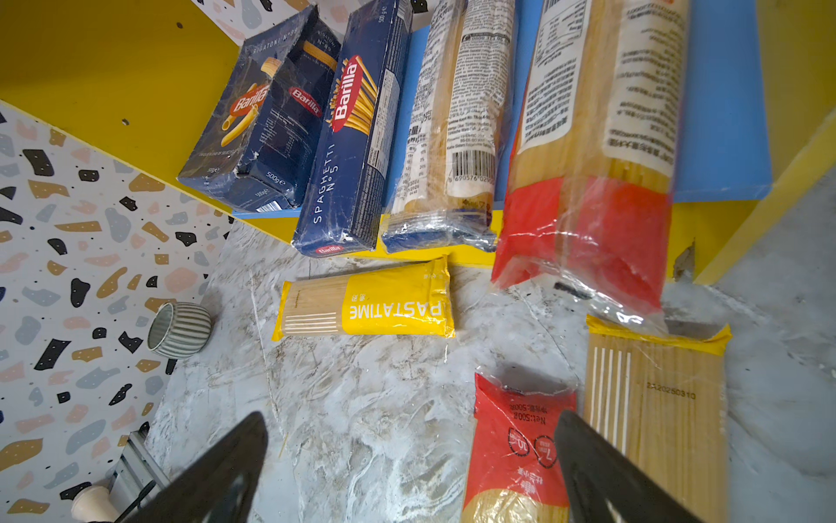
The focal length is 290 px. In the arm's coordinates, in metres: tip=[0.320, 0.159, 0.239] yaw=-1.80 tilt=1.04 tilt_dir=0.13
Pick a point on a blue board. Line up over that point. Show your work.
Blue board: at (723, 114)
Going straight down, the gripper lands at: (526, 420)
Gap right in the picture ≈ 0.140 m
Gap up in the picture ≈ 0.127 m
Picture right, in the arm's axes = (cos(yaw), sin(yaw)) = (cos(-1.80), sin(-1.80)) = (-0.227, -0.974)
Picture up, in the arm's axes = (-sin(yaw), cos(yaw)) = (0.974, -0.227)
Move = gap right * picture right + gap up * picture up = 0.140 * (-0.227, -0.974) + 0.127 * (0.974, -0.227) = (0.092, -0.165) m
New position = tip + move = (0.320, 0.159) + (0.092, -0.165) = (0.412, -0.006) m
Length of the move = sqrt(0.092^2 + (-0.165)^2) = 0.189 m
Already lined up (within 0.02 m)? 0.189 >= 0.02, so no
